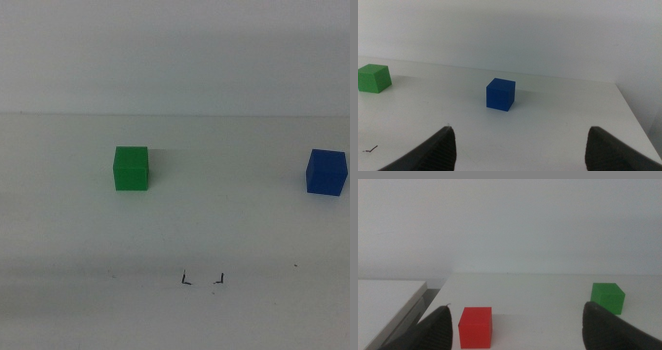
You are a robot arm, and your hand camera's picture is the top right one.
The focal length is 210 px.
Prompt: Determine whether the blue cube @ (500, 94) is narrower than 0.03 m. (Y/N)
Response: N

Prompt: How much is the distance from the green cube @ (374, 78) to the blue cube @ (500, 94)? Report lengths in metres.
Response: 0.294

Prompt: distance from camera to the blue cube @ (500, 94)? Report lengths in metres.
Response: 0.447

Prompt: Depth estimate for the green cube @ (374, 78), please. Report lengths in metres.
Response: 0.491

